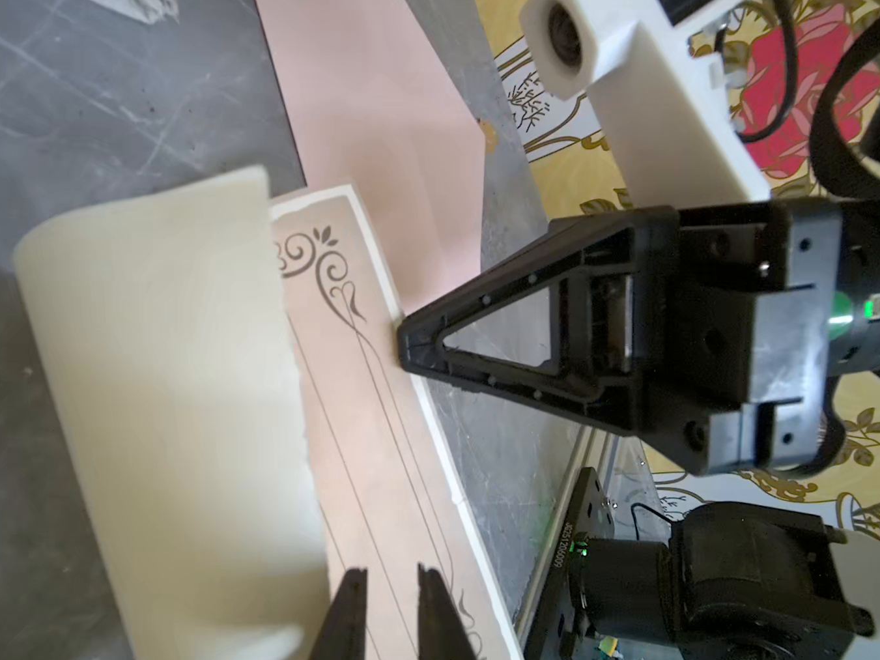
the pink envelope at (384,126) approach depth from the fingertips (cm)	23.9
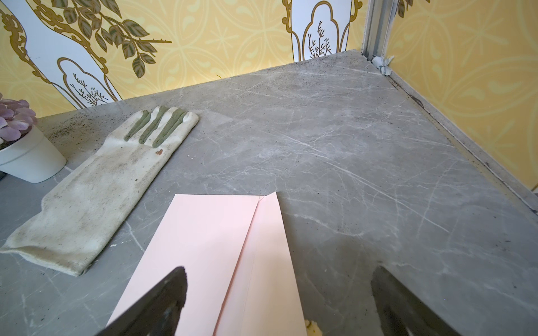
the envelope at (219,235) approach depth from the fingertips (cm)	7.7
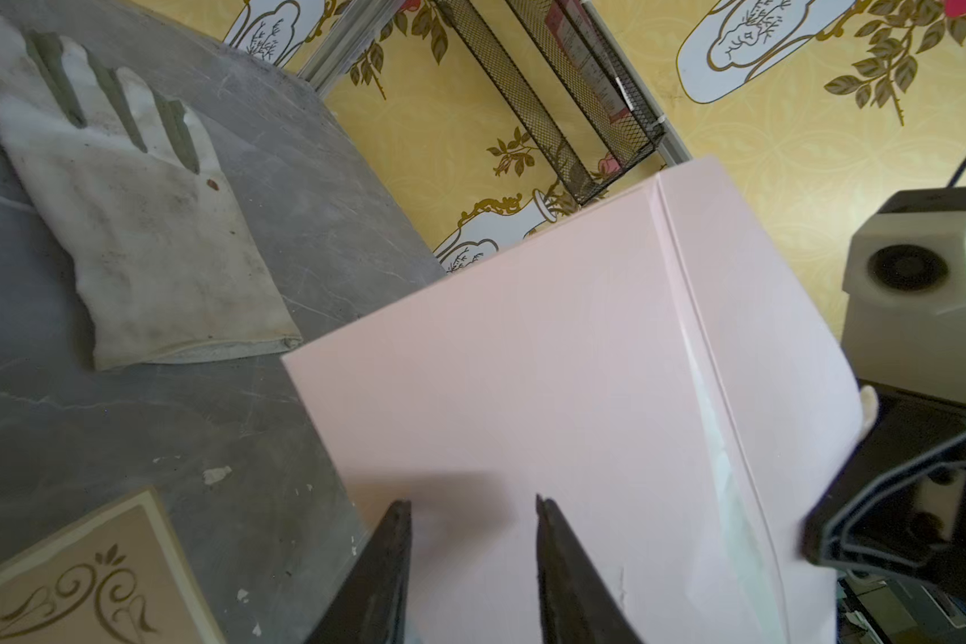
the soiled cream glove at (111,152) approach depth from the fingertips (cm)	21.2
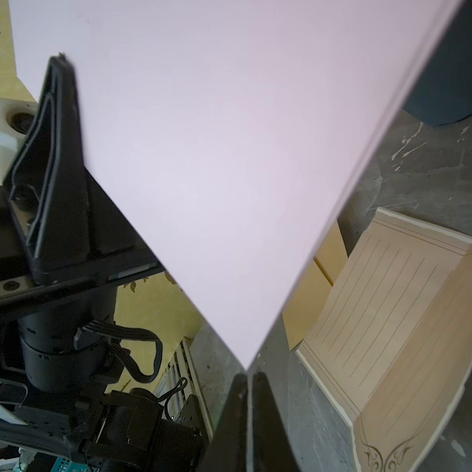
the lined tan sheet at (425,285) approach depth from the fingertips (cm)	13.6
